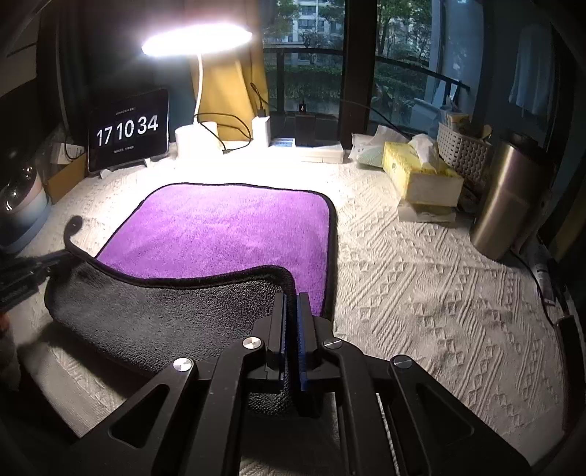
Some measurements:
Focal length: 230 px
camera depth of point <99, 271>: 16.9 cm
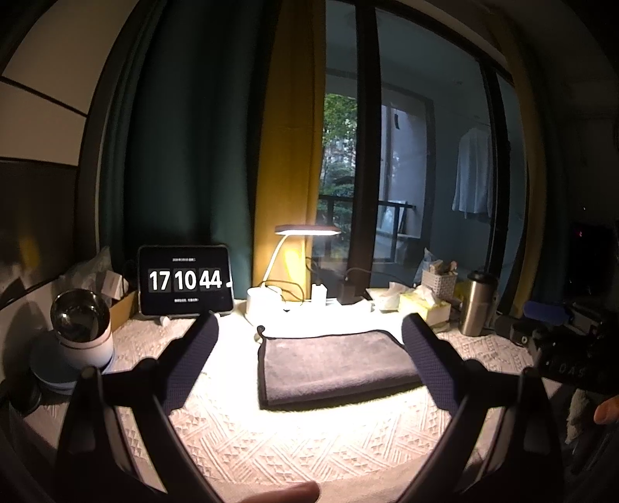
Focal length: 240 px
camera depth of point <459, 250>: 196.3 cm
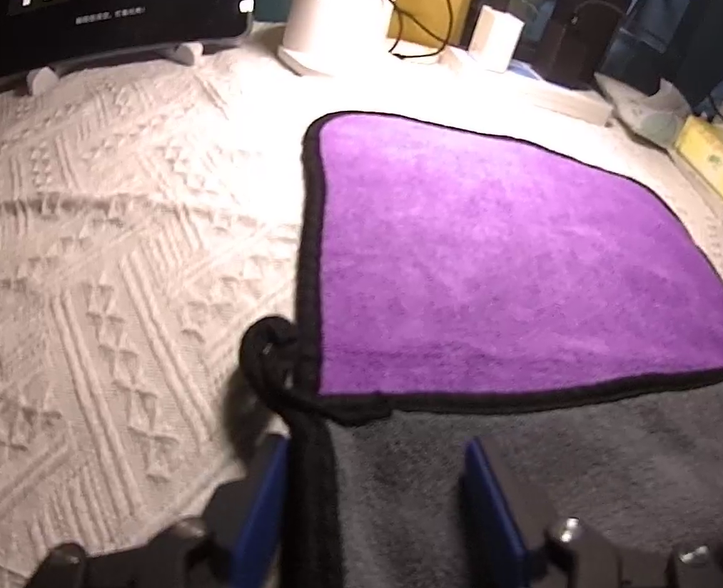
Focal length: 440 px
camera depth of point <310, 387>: 13.9 cm
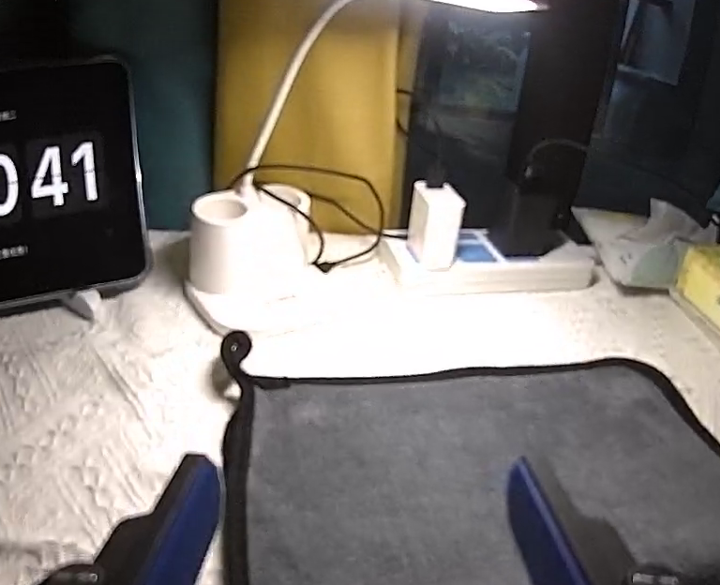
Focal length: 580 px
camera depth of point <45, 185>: 38.4 cm
